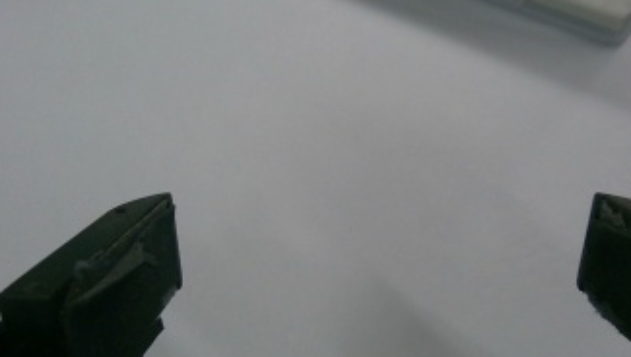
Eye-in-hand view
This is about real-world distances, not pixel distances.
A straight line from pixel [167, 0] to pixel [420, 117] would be 18.0 cm long.
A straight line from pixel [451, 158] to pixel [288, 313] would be 9.5 cm long.
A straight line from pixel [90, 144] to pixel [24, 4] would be 14.4 cm long.
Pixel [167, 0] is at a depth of 27.1 cm.
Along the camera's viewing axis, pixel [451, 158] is 18.3 cm out.
